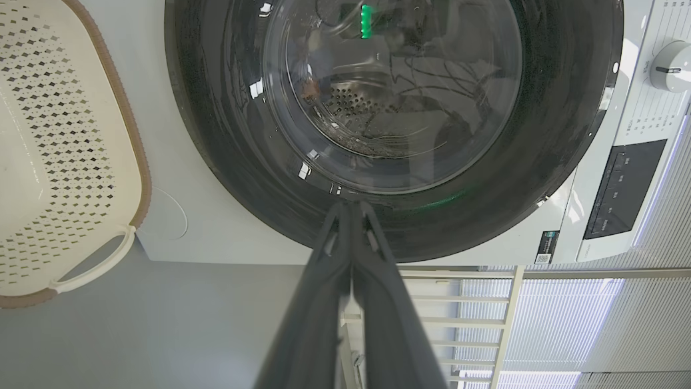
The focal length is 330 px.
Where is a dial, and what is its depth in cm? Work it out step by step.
Position in the image: (676, 65)
Edge pixels: (670, 91), (686, 42)
Span in pixels = √((686 - 670)² + (91 - 42)²) = 52 px
True span ≈ 5.0 cm
Depth = focal length × true span / span in pixels = 330 × 5.0 / 52 = 31.7 cm
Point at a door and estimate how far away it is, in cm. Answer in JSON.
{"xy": [567, 87], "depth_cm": 30.7}
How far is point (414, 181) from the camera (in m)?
0.403
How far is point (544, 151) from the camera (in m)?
0.340
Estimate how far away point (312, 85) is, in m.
0.389
